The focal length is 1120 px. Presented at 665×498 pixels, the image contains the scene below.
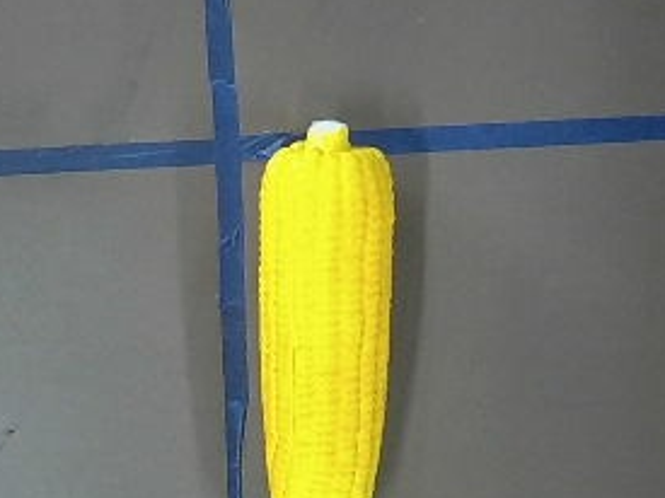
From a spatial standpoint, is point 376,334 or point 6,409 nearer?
point 376,334

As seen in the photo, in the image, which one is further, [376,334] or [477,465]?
[477,465]

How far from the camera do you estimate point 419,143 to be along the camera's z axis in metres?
0.438

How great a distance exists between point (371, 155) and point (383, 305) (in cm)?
5.5

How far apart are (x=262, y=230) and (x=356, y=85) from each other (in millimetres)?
69

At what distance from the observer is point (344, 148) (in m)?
0.403

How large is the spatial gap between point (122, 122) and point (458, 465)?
7.63 inches

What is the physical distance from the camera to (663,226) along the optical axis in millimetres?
455

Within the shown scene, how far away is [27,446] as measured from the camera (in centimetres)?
44.3

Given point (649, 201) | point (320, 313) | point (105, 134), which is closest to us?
point (320, 313)

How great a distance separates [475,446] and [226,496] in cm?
10.4

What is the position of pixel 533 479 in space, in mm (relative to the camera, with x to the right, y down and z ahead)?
(82, 95, 469)

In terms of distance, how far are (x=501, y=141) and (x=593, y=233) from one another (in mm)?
52

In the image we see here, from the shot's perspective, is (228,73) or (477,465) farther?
(477,465)

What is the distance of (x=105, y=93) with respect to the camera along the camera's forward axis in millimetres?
422

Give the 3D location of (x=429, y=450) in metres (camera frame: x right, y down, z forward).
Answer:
(0.039, 0.082, 0.461)

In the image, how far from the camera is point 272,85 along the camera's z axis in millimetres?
429

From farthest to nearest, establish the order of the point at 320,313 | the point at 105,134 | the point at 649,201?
the point at 649,201 > the point at 105,134 > the point at 320,313

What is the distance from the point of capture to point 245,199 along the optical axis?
434mm

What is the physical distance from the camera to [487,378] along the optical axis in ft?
1.504

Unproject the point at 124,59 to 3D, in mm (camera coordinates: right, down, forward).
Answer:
(-79, -72, 421)

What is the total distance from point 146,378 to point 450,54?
0.567 feet

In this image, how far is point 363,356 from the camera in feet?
1.333
